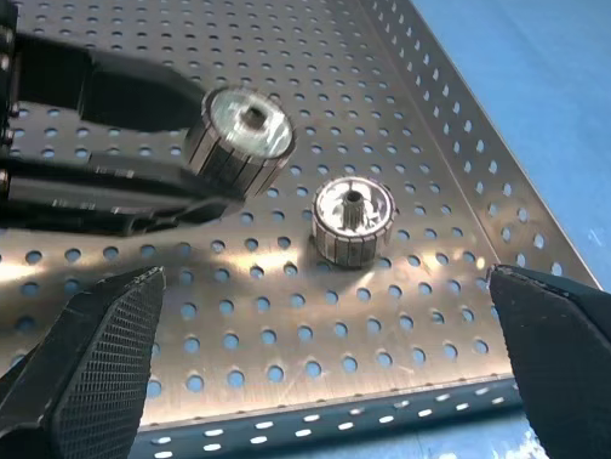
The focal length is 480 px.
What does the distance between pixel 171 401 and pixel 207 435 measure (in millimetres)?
20

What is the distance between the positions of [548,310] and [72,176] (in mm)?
129

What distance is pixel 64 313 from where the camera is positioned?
0.240ft

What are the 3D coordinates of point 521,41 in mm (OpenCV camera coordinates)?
(186, -162, 424)

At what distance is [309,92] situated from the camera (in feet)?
1.012

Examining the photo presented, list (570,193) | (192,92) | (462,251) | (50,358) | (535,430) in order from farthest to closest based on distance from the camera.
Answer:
(570,193) → (462,251) → (192,92) → (535,430) → (50,358)

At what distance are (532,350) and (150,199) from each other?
0.384 feet

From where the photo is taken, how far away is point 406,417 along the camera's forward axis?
0.194m

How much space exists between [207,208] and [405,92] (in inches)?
8.10

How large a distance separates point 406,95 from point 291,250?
162 mm

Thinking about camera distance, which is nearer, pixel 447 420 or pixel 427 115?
pixel 447 420

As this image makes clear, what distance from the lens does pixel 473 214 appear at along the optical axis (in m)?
0.269

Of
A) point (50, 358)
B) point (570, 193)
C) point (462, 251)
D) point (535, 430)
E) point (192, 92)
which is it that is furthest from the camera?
point (570, 193)

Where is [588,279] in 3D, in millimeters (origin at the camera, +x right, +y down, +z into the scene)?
(121, 22, 214)

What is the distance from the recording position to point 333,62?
1.105 ft

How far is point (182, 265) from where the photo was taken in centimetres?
20.8

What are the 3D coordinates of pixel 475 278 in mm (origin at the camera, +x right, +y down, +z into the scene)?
(84, 24, 244)

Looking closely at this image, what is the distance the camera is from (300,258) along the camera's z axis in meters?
0.226

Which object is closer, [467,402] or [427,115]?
[467,402]

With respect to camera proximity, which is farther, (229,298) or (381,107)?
(381,107)

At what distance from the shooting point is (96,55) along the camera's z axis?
0.160 meters

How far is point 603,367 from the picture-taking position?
7.1 cm
